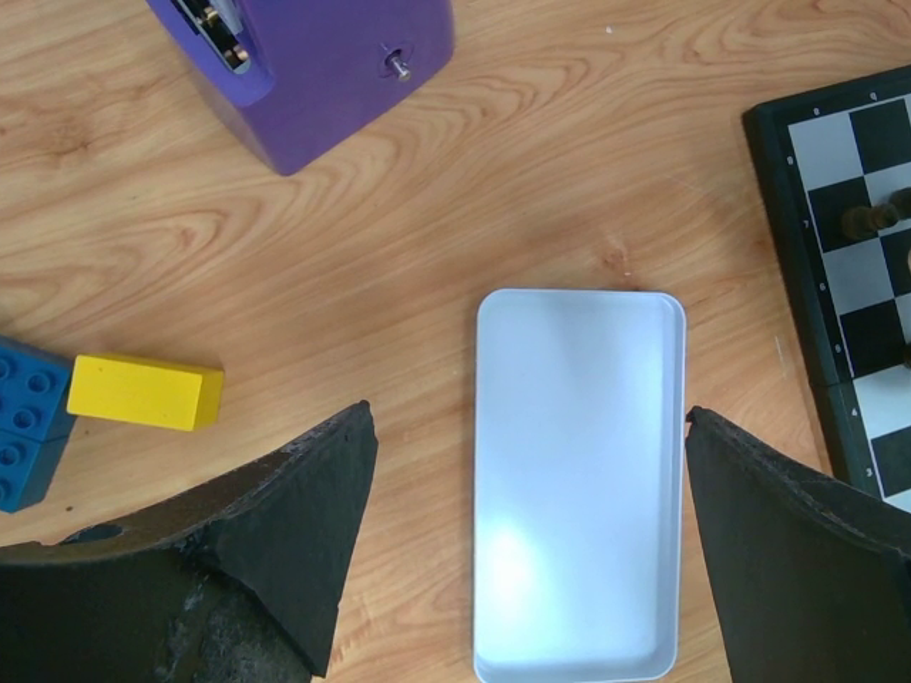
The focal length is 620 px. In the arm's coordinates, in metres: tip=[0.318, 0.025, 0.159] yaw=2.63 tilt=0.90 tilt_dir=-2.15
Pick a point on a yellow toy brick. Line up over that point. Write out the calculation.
Yellow toy brick: pixel (128, 390)
Spot straight below the gripper: (501, 386)
Error right in the picture: about -0.156 m
Error up in the picture: about -0.003 m
Picture right, in the arm's axes = (cos(yaw), sin(yaw)) = (cos(2.63), sin(2.63)) = (-0.872, 0.490)
Picture up, in the arm's axes = (-sin(yaw), cos(yaw)) = (-0.490, -0.872)
Move = error right * picture right + error up * picture up = -0.156 * (-0.872, 0.490) + (-0.003) * (-0.490, -0.872) = (0.138, -0.074) m
New position = tip + move = (0.318, 0.025) + (0.138, -0.074) = (0.456, -0.049) m
Length of the move = sqrt(0.138^2 + (-0.074)^2) = 0.157 m
Lined up before moving (within 0.02 m)? 0.157 >= 0.02, so no
